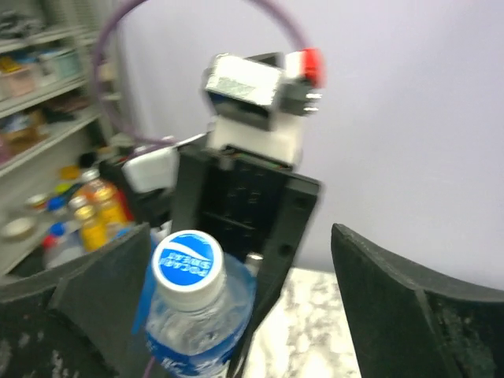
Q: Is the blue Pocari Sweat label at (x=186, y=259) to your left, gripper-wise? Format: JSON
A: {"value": true}
